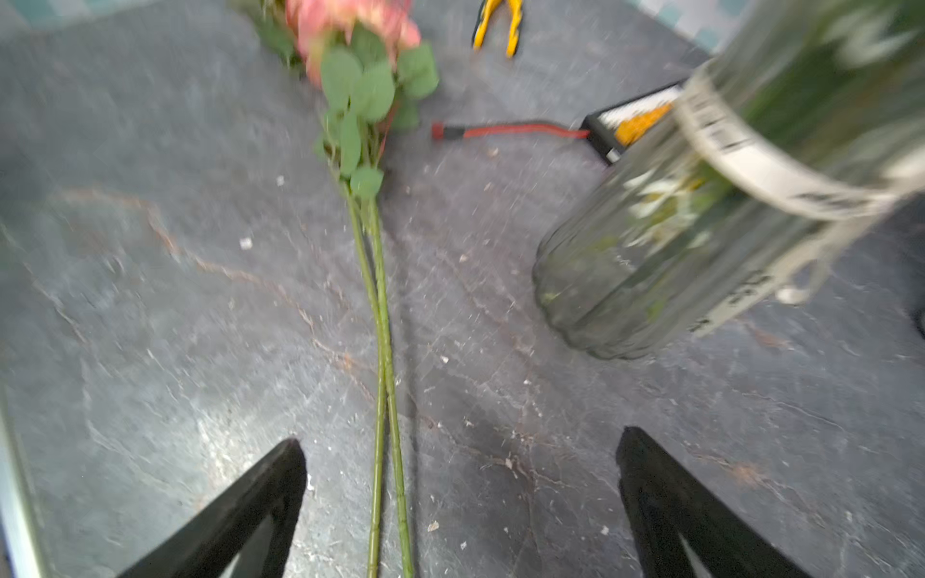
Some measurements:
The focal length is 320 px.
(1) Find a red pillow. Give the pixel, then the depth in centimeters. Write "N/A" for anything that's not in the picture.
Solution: N/A
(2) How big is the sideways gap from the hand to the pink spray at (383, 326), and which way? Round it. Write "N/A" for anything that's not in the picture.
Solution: 5 cm to the left
